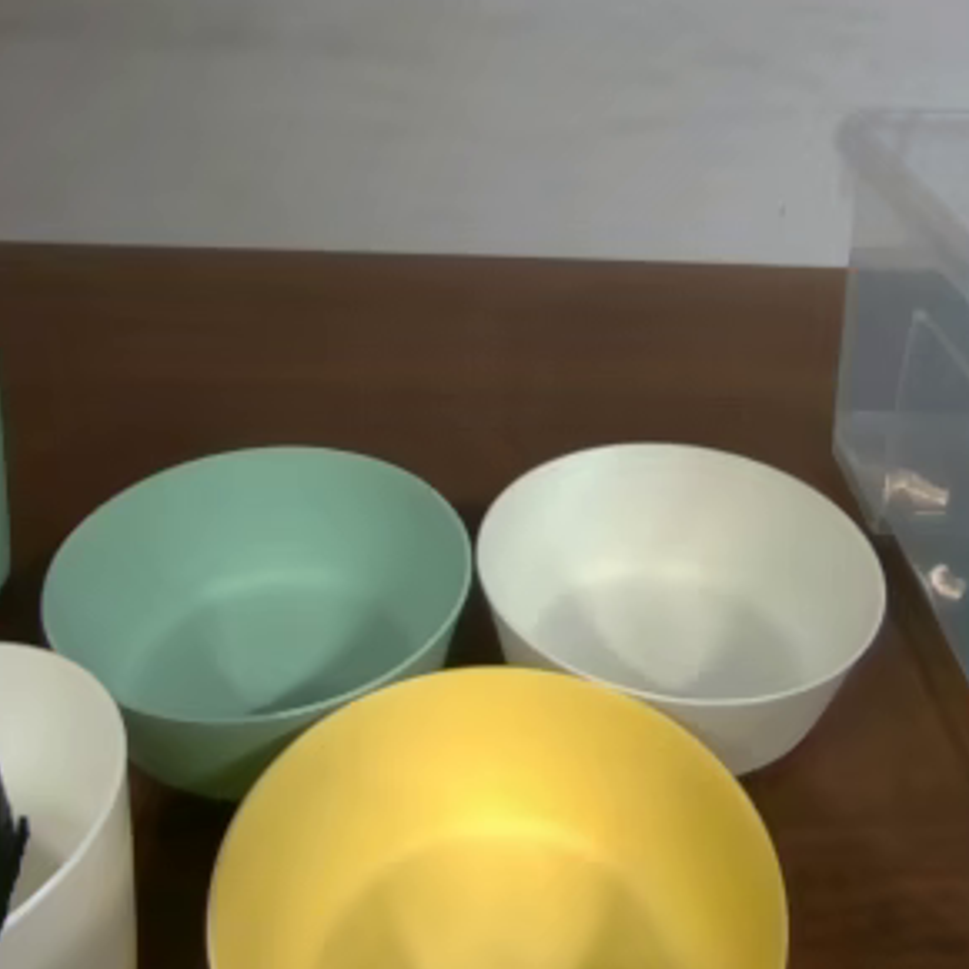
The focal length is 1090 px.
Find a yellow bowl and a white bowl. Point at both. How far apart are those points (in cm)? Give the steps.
Yellow bowl: pixel (496, 843), depth ≈ 28.3 cm
White bowl: pixel (683, 579), depth ≈ 37.9 cm
Offset across the image ≈ 8.1 cm
Depth offset = 37.9 − 28.3 = 9.6 cm
Straight-line distance = √(offset across the image² + depth offset²) = √(8.1² + 9.6²) = 12.6 cm
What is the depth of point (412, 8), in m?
0.558
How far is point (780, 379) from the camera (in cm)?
51.7
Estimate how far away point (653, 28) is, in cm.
56.3
